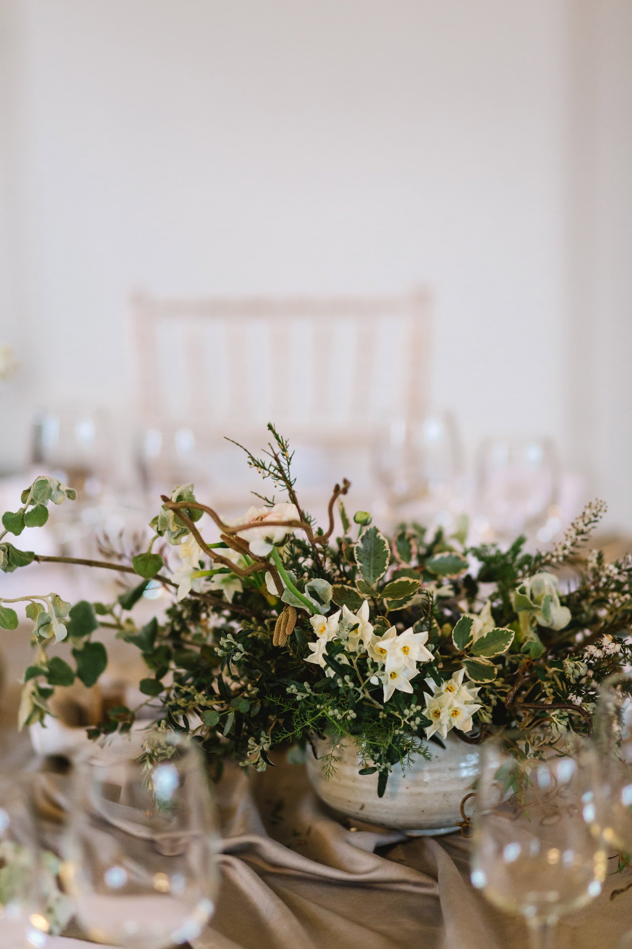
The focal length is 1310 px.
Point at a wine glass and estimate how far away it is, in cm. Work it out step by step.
Pixel: (516, 483)
Edge pixels: (505, 536), (525, 439)
Size in pixels = sqrt((525 - 505)^2 + (536 - 439)^2) = 99 px
True size: about 11.0 cm
Depth = focal length * true size / size in pixels = 1310 * 11.0 / 99 = 145.6 cm
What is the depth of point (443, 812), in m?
0.906
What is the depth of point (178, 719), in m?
0.906
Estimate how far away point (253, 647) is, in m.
0.902
